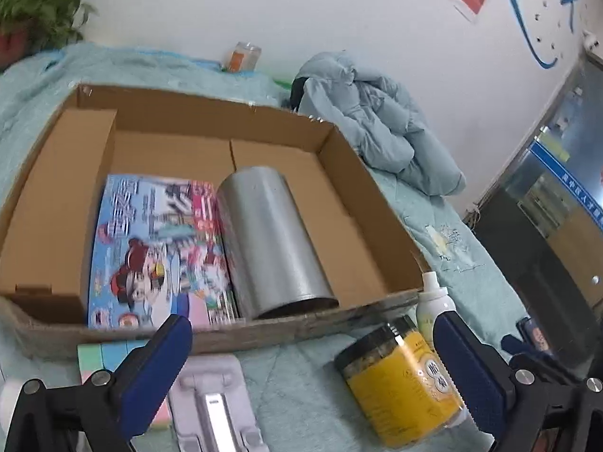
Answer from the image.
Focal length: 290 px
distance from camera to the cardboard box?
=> approx. 0.267 m
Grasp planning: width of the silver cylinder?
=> approx. 0.079 m
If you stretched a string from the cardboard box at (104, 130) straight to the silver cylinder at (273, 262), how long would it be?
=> approx. 0.258 m
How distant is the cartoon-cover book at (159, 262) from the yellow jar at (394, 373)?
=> approx. 0.226 m
